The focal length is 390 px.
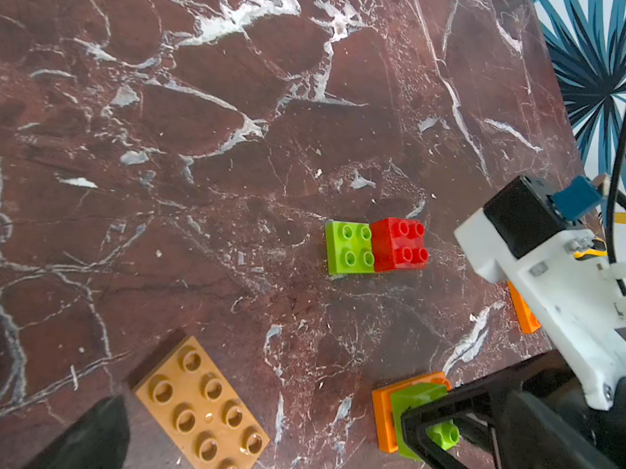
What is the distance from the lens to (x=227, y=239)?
220 millimetres

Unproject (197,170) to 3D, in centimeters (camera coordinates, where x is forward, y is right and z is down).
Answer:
(21.6, -6.5, -3.4)

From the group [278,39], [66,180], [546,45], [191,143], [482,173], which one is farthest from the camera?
[546,45]

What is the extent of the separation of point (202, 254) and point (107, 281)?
4.6 centimetres

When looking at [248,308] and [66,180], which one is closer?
[66,180]

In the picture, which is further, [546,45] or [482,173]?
[546,45]

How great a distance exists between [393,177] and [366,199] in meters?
0.040

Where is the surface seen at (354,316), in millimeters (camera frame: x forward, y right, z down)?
(263, 27, 49)

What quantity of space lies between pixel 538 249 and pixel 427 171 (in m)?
0.176

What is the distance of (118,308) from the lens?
0.183 meters

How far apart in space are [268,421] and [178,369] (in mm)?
60

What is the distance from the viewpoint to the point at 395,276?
0.960ft

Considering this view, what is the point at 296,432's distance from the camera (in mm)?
224

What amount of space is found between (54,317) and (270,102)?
0.165 m

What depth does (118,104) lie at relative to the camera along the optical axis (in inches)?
7.74

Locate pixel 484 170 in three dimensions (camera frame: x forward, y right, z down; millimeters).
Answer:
(400, 179, -64)

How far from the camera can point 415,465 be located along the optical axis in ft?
0.884

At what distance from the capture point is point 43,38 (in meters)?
0.181

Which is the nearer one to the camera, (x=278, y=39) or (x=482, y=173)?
(x=278, y=39)

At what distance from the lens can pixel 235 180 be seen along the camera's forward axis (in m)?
0.229

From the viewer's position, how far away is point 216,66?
9.23 inches

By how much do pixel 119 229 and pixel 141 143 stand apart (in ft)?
0.146

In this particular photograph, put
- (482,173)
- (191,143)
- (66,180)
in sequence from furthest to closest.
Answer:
(482,173) > (191,143) > (66,180)
